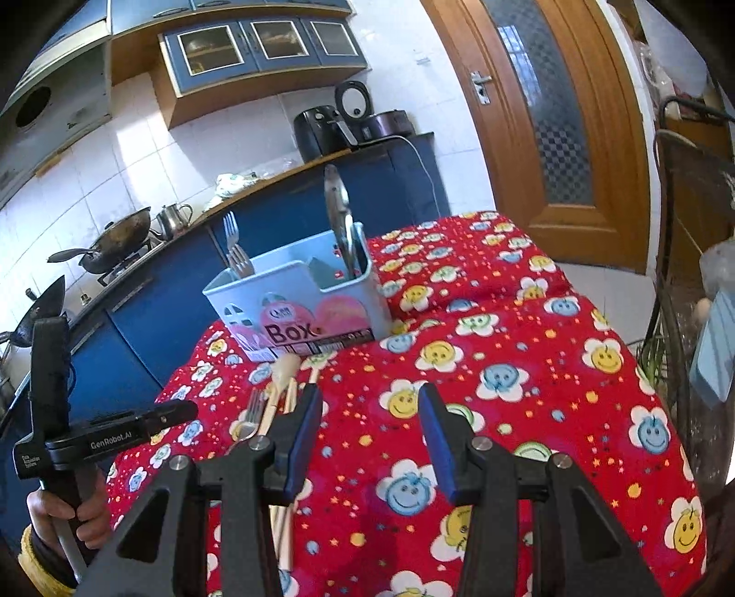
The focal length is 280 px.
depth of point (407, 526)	124 mm
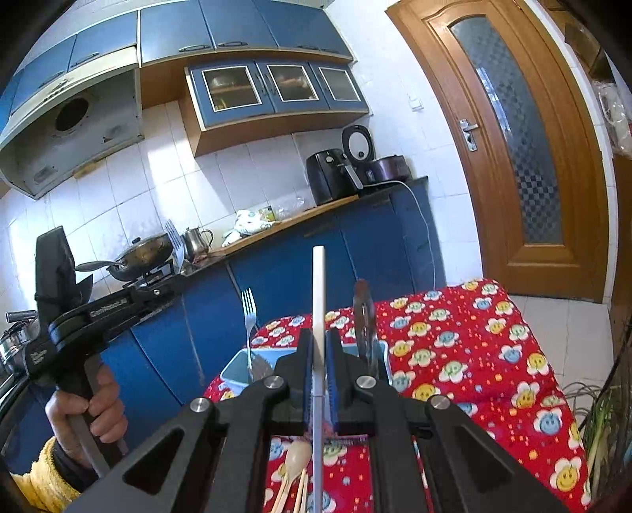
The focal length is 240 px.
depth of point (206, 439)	54 mm
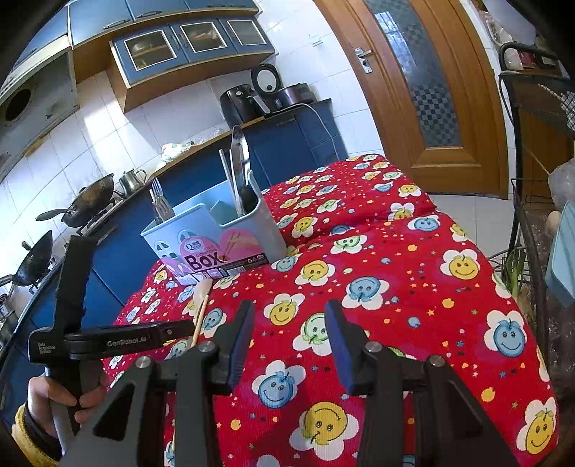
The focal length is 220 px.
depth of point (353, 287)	179 mm
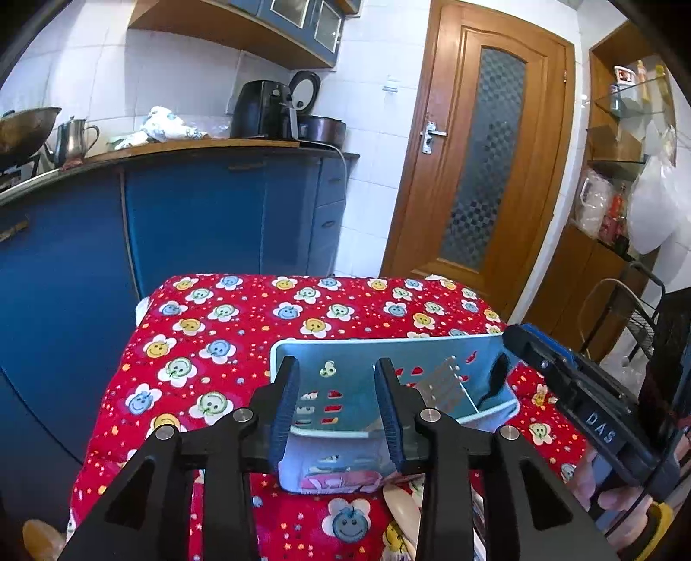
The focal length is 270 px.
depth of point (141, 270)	453 mm
